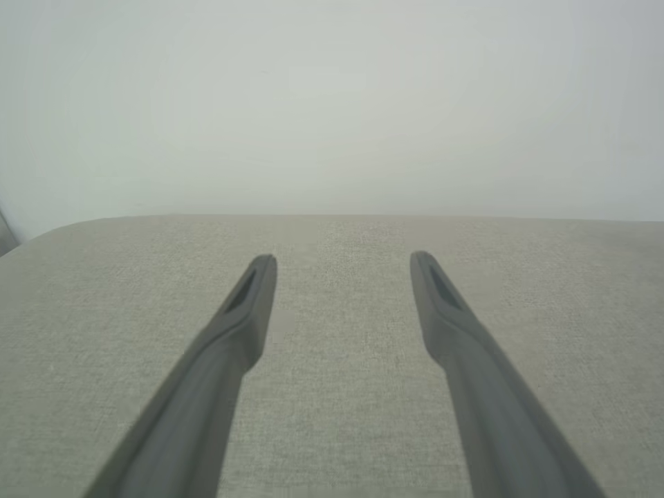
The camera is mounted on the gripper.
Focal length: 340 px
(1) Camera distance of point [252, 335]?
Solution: 3.2 in
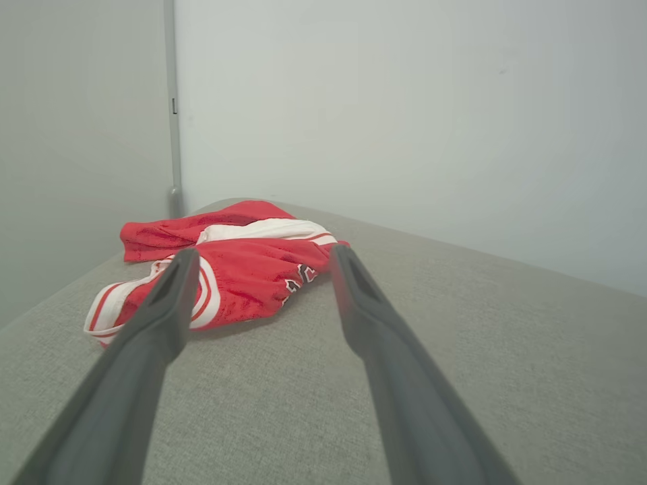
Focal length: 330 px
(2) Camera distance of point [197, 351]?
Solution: 10.3 in
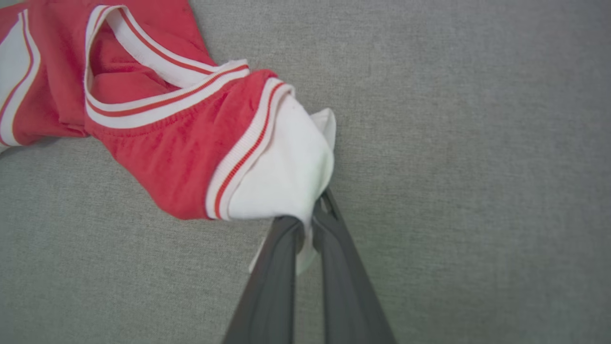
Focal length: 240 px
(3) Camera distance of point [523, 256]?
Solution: 5.2 in
